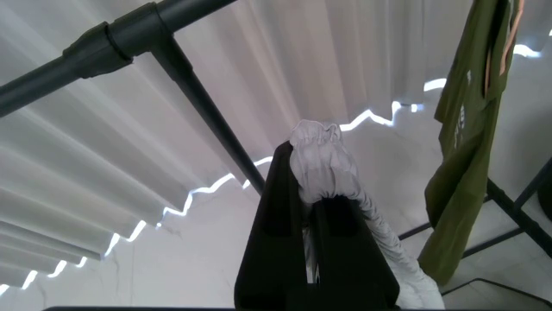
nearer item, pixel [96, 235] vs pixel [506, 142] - Pixel [506, 142].
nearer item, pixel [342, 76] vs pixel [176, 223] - Pixel [342, 76].
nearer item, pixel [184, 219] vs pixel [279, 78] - Pixel [279, 78].
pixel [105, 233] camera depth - 147 cm.
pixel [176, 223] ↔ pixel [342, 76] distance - 112 cm.
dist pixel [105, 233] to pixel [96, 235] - 4 cm.
